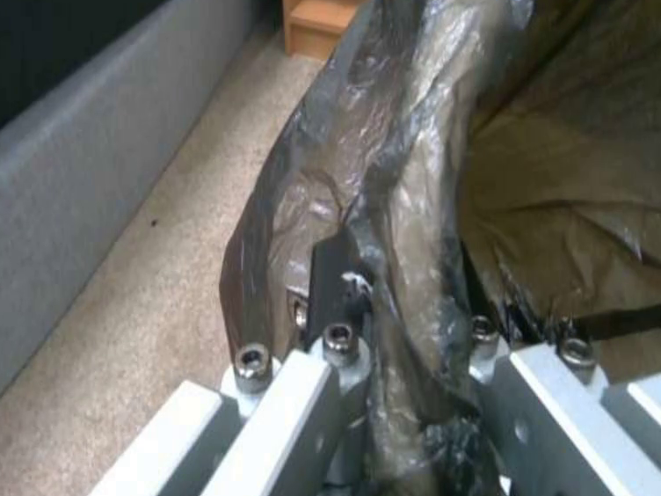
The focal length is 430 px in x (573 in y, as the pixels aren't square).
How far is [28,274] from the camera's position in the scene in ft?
1.518

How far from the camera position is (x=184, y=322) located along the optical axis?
534 millimetres

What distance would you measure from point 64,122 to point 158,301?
0.193 meters

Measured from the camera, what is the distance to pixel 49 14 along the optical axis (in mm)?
428

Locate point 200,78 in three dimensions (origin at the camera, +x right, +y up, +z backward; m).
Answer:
(-0.223, 0.219, -0.726)

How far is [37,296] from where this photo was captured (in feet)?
1.582

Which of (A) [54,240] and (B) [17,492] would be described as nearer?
(B) [17,492]

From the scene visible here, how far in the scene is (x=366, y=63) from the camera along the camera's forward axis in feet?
0.512

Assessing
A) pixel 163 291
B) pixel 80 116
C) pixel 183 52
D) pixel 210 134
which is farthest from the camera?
pixel 210 134

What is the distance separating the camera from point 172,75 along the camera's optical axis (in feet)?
2.095

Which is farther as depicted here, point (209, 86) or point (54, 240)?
point (209, 86)

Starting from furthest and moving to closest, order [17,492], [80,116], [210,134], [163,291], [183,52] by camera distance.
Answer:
1. [210,134]
2. [183,52]
3. [163,291]
4. [80,116]
5. [17,492]

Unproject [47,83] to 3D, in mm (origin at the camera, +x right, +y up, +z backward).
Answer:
(-307, 133, -451)

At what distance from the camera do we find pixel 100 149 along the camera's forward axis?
0.524 meters

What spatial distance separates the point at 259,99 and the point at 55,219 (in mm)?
416

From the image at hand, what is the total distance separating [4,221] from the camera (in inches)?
16.54

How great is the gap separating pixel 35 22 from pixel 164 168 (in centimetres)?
27.6

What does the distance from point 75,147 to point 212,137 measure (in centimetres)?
27.7

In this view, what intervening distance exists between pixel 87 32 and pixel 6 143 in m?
0.131

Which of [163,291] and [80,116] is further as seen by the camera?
[163,291]

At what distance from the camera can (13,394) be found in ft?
1.561

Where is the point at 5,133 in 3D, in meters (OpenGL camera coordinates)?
(-0.330, 0.087, -0.421)

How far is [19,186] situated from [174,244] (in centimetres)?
20.5
